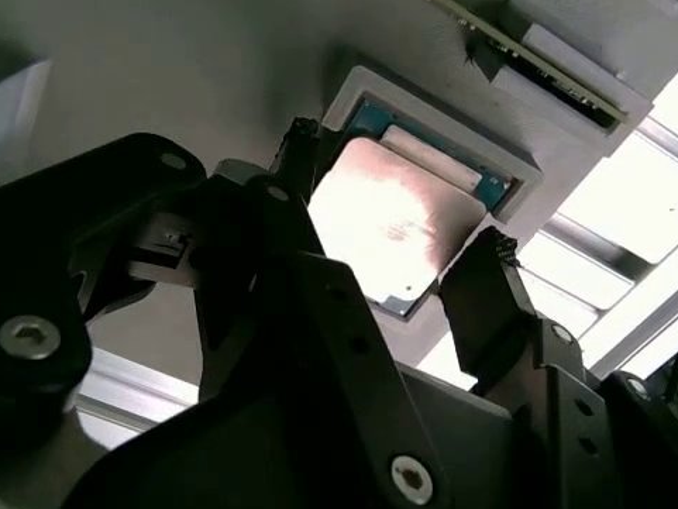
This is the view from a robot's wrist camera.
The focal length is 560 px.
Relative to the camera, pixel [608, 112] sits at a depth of 11.8 centimeters.
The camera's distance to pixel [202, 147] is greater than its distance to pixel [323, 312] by 7.4 centimeters.
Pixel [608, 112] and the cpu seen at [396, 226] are 5.8 centimeters apart.
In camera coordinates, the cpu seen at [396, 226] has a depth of 15.1 centimeters.
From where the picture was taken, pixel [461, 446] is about 8.0 centimeters away.
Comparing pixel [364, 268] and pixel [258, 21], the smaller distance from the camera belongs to pixel [258, 21].
